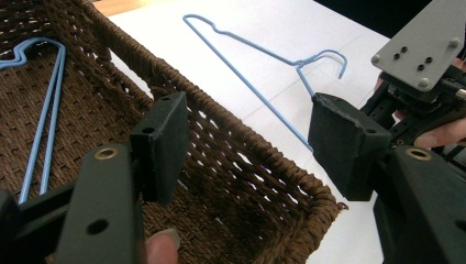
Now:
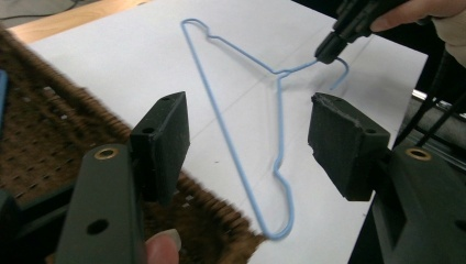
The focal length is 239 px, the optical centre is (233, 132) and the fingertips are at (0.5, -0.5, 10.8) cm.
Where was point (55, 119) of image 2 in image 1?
[107, 94]
